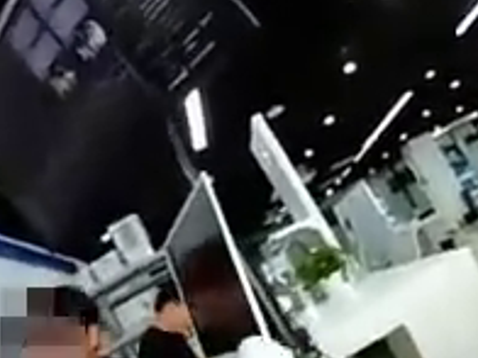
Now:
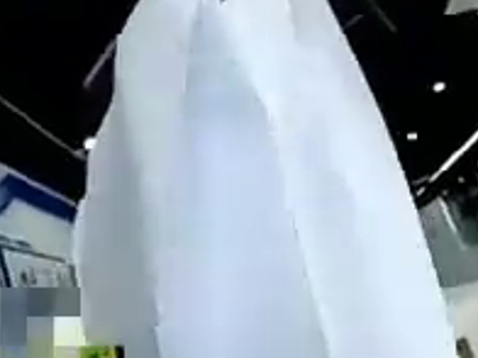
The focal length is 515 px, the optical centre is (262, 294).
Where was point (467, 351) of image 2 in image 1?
[410, 343]
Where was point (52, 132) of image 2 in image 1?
out of view
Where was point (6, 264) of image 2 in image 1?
out of view
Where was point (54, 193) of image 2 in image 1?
out of view
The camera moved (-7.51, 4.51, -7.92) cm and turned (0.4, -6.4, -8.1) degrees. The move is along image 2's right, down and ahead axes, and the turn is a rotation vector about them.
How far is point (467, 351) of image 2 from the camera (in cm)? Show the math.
Match in image 1: (410, 343)
Lens distortion: too large to triangulate
Estimated depth ≈ 188.4 cm
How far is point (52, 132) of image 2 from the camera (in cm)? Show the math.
Match in image 1: out of view, so can't triangulate
Estimated depth ≈ 353.6 cm
